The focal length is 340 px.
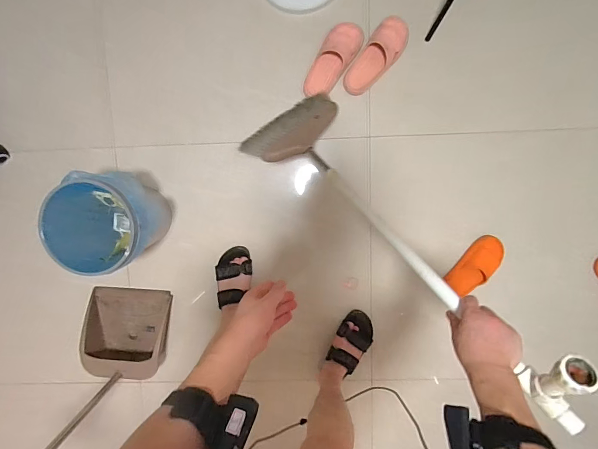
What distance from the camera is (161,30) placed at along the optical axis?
101.1cm

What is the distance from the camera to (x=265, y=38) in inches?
38.99

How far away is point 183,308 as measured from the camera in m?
1.12

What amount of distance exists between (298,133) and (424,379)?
895 mm

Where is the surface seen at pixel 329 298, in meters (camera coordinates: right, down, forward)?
(0.103, 0.249, 1.144)

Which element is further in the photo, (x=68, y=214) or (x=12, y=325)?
(x=12, y=325)

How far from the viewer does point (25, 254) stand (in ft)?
4.52

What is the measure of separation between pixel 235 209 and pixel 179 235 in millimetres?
206

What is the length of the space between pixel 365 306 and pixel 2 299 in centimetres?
161.4

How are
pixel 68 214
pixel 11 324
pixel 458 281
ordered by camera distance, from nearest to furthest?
1. pixel 68 214
2. pixel 458 281
3. pixel 11 324

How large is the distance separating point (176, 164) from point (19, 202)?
62.6 centimetres

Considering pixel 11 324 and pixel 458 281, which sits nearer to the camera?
pixel 458 281

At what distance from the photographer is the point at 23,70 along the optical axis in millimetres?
1131

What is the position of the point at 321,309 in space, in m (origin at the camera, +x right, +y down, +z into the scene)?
(0.077, 0.289, 1.159)

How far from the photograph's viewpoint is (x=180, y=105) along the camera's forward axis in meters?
1.06

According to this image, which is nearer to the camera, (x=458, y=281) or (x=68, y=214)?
(x=68, y=214)

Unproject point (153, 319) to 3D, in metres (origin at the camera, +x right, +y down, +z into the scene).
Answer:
(-0.484, 0.317, 1.129)

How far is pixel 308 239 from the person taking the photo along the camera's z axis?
108.7 cm

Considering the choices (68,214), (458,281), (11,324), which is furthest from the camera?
(11,324)

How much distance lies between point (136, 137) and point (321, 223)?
0.64m

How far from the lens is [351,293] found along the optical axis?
111.3cm

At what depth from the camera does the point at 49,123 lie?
1152 mm

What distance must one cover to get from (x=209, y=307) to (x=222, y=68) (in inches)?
29.44
